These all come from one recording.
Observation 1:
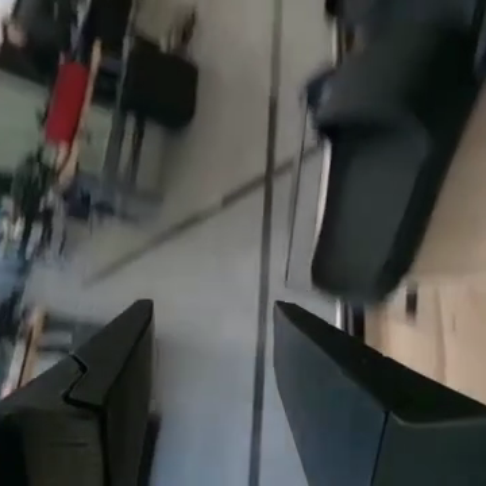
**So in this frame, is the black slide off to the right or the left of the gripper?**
right

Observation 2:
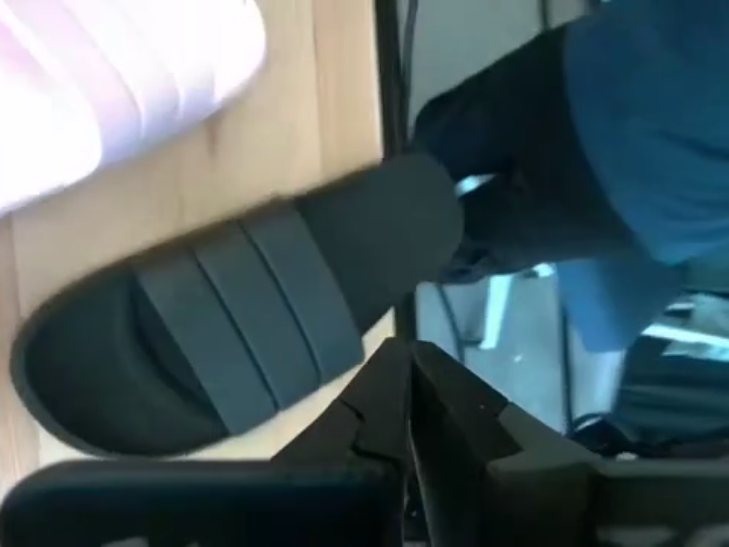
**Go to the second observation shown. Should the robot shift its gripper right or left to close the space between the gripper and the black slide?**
left

